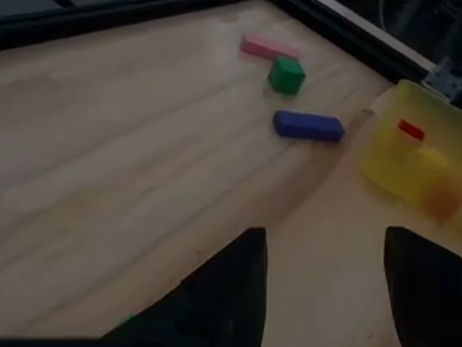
Input: How far left or right of the fingertips is the bin located at (458, 175)?
[A] left: 5.9 in [B] right: 5.9 in
Output: B
Input: Tell me how far into the scene the bin located at (458, 175) sits, measured from the camera.
[A] 16.5 in [B] 29.7 in
Output: A
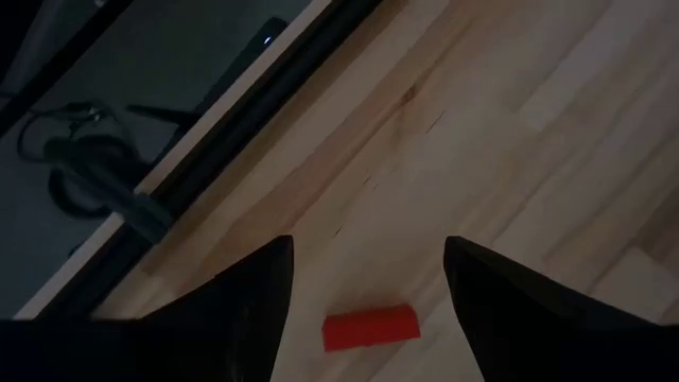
Input: Tell me how far into the scene the red block located at (370, 326) sits, measured from the camera.
[A] 16.7 in [B] 2.2 in [C] 4.3 in [D] 8.5 in
Output: D
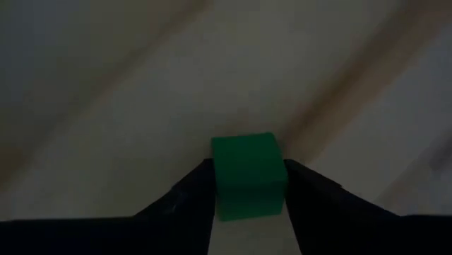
Input: Tell me how far into the scene the green cube located at (248, 172) sits, measured from the camera.
[A] 3.7 in [B] 2.3 in [C] 1.4 in [D] 0.9 in
Output: A
